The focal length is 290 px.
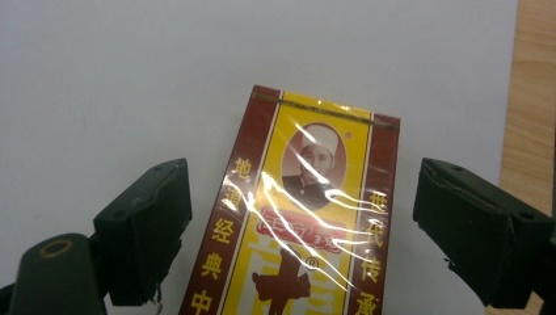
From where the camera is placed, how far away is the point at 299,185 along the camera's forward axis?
0.097 meters

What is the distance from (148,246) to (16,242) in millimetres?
85

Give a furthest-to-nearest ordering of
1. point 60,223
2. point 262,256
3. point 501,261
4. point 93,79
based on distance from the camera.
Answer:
point 93,79 → point 60,223 → point 262,256 → point 501,261

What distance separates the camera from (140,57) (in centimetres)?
14.2

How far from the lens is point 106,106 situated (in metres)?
0.131

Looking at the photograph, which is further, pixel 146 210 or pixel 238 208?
pixel 238 208

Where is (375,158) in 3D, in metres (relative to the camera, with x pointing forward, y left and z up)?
(0.102, -0.036, 0.000)

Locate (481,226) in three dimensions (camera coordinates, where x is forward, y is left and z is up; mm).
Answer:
(67, -49, -16)

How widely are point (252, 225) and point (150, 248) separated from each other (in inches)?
1.34

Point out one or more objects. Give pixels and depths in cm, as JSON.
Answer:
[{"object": "box", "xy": [308, 236], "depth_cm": 9.1}]

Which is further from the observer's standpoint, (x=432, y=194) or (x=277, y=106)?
(x=277, y=106)

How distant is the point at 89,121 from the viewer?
5.05 inches

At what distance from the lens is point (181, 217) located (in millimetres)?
81

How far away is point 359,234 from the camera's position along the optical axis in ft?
0.303

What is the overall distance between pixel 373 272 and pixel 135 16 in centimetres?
16.6

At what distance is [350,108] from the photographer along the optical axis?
0.109 metres

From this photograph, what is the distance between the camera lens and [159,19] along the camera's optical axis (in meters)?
0.152

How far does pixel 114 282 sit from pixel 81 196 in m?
0.071
